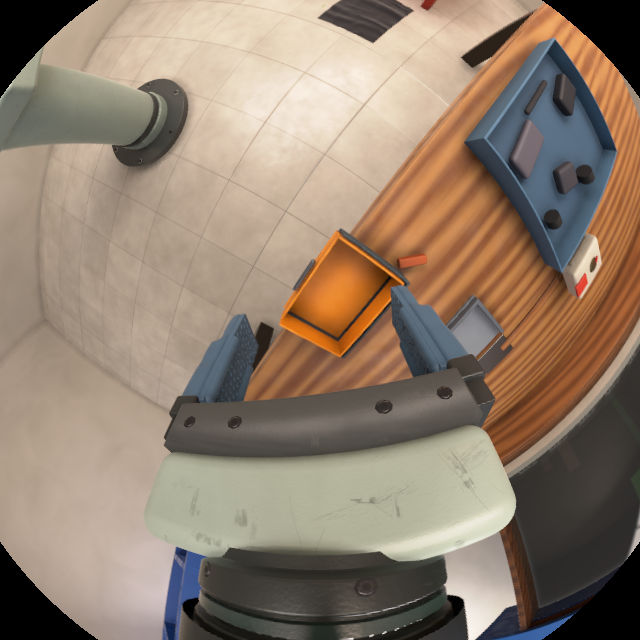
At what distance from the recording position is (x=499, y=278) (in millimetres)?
334

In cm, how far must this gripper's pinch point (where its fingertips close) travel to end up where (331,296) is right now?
19.4

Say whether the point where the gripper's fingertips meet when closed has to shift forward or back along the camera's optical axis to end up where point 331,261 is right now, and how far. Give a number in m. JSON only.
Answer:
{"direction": "forward", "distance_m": 0.163}

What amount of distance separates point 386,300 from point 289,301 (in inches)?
5.28

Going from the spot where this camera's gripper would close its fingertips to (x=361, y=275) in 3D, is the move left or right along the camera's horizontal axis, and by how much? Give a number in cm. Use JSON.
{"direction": "right", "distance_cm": 5.9}

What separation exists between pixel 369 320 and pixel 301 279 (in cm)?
10.6

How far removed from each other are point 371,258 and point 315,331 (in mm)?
140

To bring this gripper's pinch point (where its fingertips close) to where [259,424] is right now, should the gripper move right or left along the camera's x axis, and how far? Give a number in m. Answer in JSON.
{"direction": "left", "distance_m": 0.017}

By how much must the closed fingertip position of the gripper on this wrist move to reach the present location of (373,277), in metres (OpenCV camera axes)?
(0.077, -0.060, 0.175)

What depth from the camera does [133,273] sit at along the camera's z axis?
1.041 m

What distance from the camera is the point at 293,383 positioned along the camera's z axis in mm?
448

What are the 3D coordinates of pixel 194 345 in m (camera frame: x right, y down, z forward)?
(-0.771, 0.157, 1.297)

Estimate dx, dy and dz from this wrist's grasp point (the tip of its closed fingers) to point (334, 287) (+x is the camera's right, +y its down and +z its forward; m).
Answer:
(0.021, -0.046, 0.183)

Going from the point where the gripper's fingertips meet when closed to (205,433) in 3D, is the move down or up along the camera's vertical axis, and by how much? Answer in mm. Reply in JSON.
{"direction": "down", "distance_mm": 35}

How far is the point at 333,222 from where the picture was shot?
37.83 inches

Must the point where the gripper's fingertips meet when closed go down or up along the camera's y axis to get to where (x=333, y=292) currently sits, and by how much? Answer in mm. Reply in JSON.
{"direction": "up", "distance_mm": 39}

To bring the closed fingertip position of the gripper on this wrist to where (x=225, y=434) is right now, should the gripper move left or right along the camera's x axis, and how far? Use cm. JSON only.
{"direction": "left", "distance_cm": 2.7}

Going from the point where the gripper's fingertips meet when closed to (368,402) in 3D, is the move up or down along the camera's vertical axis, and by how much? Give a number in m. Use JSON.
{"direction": "down", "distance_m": 0.024}

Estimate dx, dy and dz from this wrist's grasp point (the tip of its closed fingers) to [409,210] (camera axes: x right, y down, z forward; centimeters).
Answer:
(12.4, -15.1, 13.2)

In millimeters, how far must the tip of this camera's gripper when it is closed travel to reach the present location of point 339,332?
226
